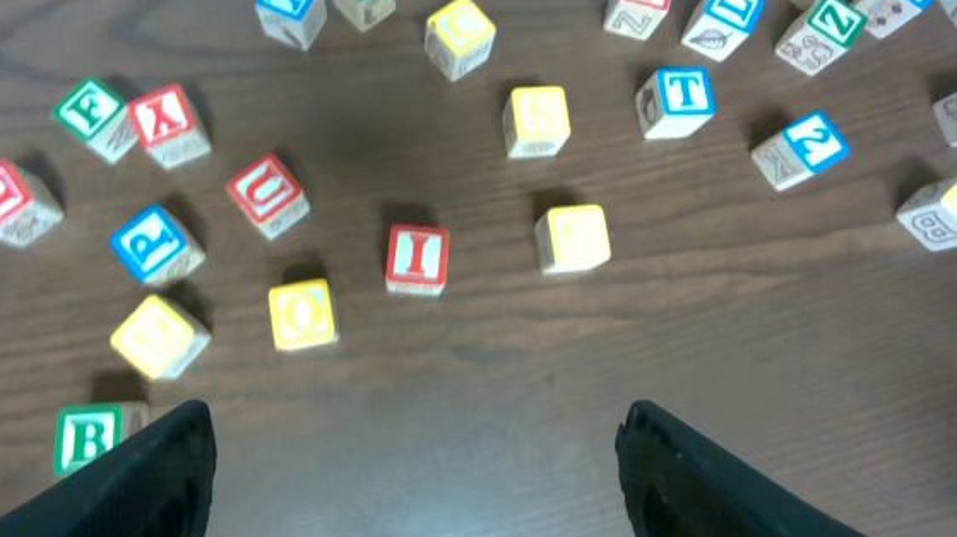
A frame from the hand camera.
> find the forward offset of the yellow-faced cube at pixel (300,303) from the fingertips along the gripper's pointing direction
Tell me briefly.
Around 16.3 centimetres forward.
> How far ahead of your fingertips is the wooden cube at pixel (7,202), counting only the way the gripper faces? Tell me briefly.
Approx. 19.2 centimetres.
> How far should the hand move laterally to line up with the yellow-faced cube at pixel (300,303)? Tell me briefly.
Roughly 5.5 centimetres to the left.
> left or right to line up w/ the wooden cube at pixel (7,202)? Tell me briefly.
Left!
